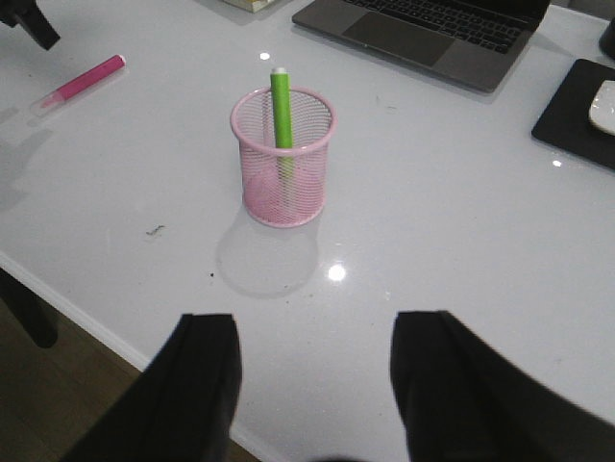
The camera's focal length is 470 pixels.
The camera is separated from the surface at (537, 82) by 61.4 cm.
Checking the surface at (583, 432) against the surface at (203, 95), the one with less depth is the surface at (583, 432).
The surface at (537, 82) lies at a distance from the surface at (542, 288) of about 32.3 cm.
